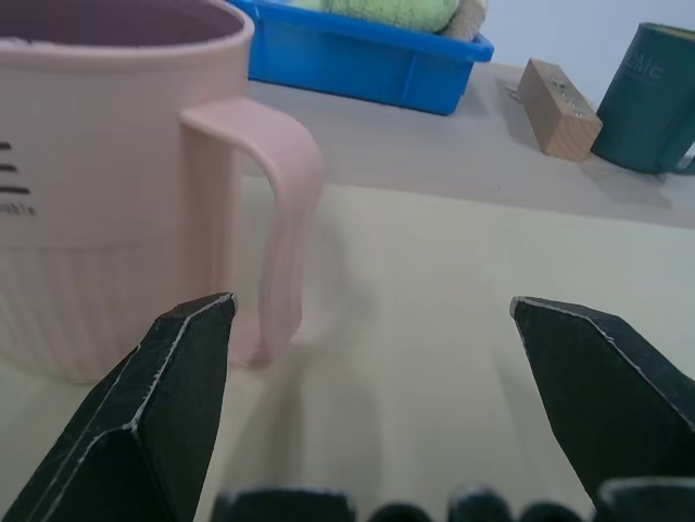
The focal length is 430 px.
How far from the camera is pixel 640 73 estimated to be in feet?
1.131

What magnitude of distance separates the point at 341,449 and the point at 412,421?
0.083 ft

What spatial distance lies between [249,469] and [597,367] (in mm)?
92

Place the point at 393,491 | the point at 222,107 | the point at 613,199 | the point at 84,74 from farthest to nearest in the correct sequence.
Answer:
the point at 613,199 → the point at 393,491 → the point at 222,107 → the point at 84,74

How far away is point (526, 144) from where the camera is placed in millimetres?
369

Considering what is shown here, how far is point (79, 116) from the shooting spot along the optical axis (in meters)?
0.078

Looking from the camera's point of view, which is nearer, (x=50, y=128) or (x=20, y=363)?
(x=50, y=128)

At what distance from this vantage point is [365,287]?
0.597 feet

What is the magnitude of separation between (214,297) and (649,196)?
0.368 metres

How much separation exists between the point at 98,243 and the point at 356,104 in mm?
300

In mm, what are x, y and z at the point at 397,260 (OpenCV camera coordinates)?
(26, 0, 200)

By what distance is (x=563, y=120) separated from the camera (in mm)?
343

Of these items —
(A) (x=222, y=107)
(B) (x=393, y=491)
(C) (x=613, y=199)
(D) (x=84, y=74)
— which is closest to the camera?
(D) (x=84, y=74)

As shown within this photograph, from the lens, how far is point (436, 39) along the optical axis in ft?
1.073

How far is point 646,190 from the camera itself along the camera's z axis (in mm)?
342

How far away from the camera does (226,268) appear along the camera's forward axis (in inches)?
5.24

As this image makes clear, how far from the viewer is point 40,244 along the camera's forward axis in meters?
0.093

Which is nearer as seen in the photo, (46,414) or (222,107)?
(222,107)

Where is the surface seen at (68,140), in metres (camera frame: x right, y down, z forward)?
(-0.051, -0.022, 0.080)

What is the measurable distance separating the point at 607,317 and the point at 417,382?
0.082 meters

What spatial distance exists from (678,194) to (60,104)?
426 mm

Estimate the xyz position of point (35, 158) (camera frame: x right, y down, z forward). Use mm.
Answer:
(-58, -19, 80)

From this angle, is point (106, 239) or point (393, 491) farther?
point (393, 491)
